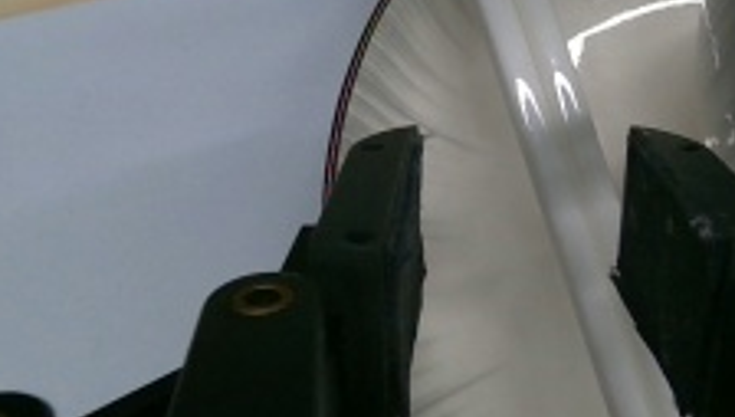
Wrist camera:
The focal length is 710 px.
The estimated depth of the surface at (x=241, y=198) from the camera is 0.160 m.
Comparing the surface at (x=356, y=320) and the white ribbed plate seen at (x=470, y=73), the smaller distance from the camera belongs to the surface at (x=356, y=320).
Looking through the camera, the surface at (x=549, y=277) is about 0.141 m away.
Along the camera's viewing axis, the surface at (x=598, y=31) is 0.153 m out.
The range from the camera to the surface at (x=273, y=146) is 0.162 m.
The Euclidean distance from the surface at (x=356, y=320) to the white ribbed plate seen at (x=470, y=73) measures 0.084 m.
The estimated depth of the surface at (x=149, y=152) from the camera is 0.164 m.
